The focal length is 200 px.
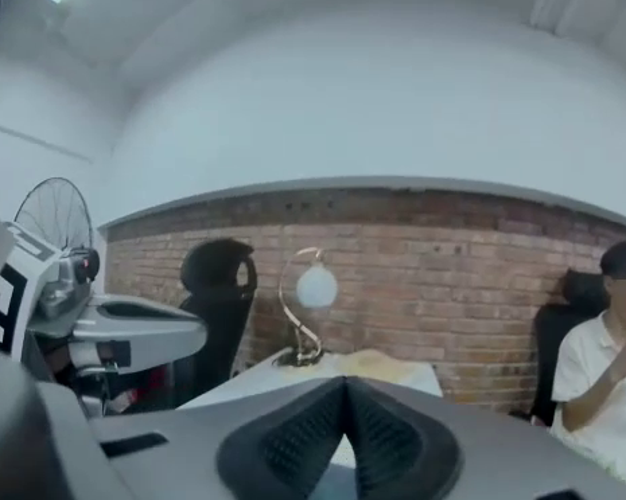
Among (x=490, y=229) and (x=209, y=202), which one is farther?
(x=209, y=202)

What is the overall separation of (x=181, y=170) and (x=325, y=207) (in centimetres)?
90.0

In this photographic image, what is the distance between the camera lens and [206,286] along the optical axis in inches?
21.07

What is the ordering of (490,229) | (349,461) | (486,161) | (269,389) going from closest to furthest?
(349,461) < (269,389) < (486,161) < (490,229)

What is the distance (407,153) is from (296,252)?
59.3 centimetres

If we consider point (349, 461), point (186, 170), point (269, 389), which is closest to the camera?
point (349, 461)

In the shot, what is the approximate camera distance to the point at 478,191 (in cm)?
61.8

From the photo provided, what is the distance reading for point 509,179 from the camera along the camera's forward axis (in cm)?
50.9

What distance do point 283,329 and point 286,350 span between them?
9.5 centimetres

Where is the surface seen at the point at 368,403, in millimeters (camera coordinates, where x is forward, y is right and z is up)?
(78, 24, -74)

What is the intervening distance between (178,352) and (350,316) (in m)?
0.710

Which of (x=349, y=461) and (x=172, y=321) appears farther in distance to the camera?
(x=349, y=461)

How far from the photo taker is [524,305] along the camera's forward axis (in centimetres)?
51.8

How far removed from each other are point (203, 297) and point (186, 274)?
9.8cm

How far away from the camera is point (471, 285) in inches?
24.37

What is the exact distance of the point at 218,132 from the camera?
1.026 meters

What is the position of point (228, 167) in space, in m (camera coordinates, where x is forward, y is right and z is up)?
(0.947, -0.410, 0.397)

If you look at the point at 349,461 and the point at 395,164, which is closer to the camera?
the point at 349,461

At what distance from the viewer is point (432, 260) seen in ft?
2.268

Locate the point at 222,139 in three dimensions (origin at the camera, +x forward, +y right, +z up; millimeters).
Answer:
(1003, -481, 581)

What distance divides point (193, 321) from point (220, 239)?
1.494ft

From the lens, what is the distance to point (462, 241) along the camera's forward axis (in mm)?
659

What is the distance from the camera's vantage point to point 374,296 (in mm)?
751
